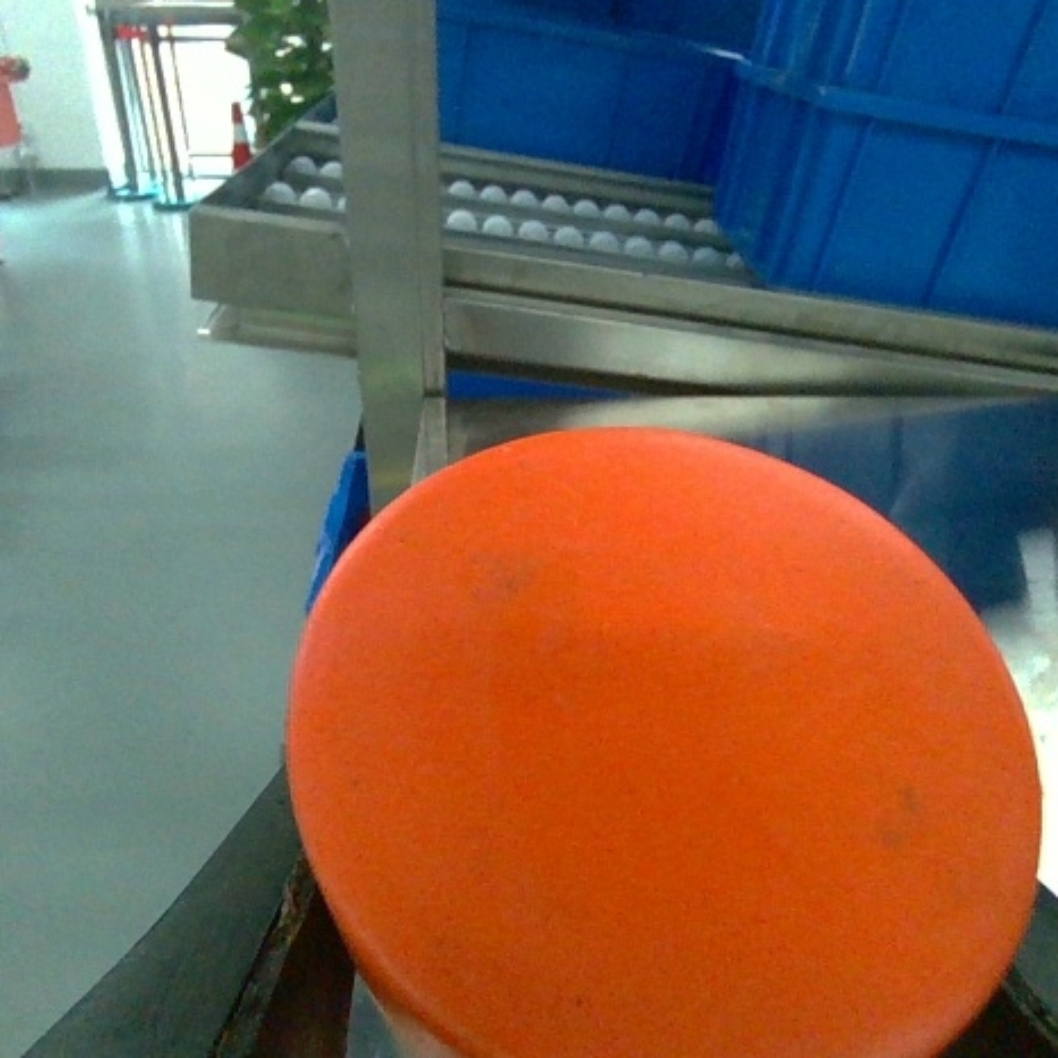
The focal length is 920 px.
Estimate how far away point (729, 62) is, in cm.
107.5
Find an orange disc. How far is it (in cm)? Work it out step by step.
Location: (666, 729)
Endpoints: (289, 742), (1031, 742)
Apparent size = 1031 - 289 = 742 px
Physical size ≈ 5.3 cm
Distance from the camera = focal length * physical size / apparent size = 920 * 5.3 / 742 = 6.6 cm
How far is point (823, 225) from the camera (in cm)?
75.6
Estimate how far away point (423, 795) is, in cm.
6.2
